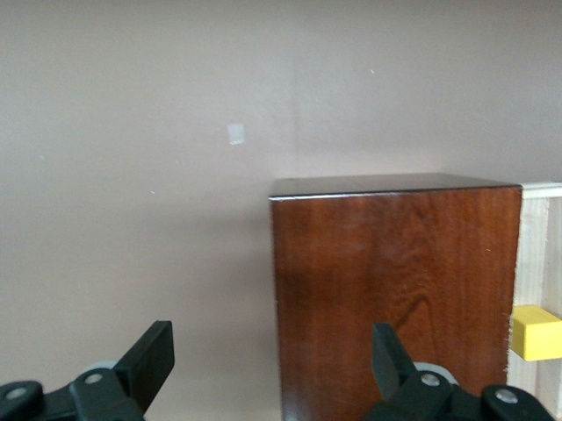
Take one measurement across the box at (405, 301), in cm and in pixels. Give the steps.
Physical span ≈ 25.1 cm
Edges: (277, 304), (512, 299)
Span in pixels = √((512 - 277)² + (304 - 299)²) = 235 px
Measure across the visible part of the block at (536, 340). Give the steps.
Physical span ≈ 7.2 cm
Edges: (536, 305), (536, 360)
Span in pixels = 360 - 305 = 55 px
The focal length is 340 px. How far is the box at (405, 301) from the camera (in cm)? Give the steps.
Distance from the camera = focal length · physical span / span in pixels = 340 · 25.1 / 235 = 36.3 cm
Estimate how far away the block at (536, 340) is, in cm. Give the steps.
Distance from the camera = focal length · physical span / span in pixels = 340 · 7.2 / 55 = 44.5 cm
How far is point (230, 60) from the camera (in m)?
0.514
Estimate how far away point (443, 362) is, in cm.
37.3
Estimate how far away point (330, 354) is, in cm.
37.2
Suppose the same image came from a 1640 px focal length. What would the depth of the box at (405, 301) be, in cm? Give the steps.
Distance from the camera = focal length · physical span / span in pixels = 1640 · 25.1 / 235 = 175.2 cm
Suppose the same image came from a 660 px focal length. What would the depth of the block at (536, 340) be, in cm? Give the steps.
Distance from the camera = focal length · physical span / span in pixels = 660 · 7.2 / 55 = 86.4 cm
